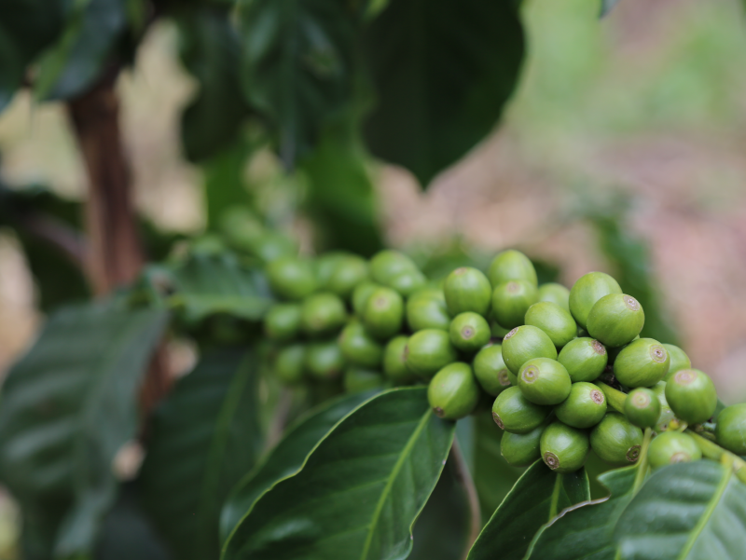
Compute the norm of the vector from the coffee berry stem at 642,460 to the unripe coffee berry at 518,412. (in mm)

32 mm

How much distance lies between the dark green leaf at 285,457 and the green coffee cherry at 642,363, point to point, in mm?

113 mm

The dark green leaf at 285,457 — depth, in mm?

252 mm

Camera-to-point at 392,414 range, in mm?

231 mm

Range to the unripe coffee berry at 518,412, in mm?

203 mm

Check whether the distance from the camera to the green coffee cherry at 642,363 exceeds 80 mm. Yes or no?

Yes

